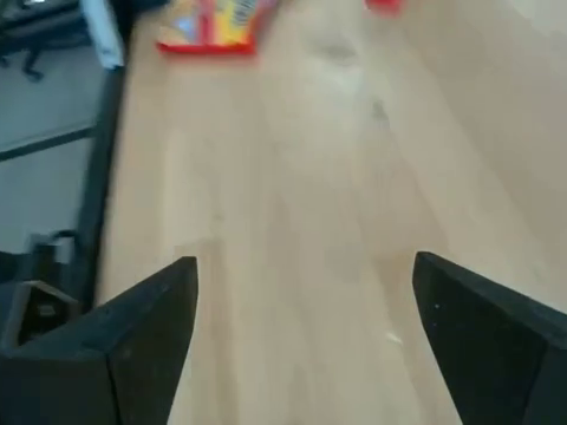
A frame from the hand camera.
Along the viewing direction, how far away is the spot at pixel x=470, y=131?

278 mm.

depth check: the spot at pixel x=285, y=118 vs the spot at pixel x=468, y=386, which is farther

The spot at pixel x=285, y=118.

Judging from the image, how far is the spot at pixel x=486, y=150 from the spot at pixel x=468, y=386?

221 mm.

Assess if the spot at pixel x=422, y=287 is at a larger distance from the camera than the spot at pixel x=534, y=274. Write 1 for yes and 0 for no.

0

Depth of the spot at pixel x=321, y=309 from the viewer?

225 mm.

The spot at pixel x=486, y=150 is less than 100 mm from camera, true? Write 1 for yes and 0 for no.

0

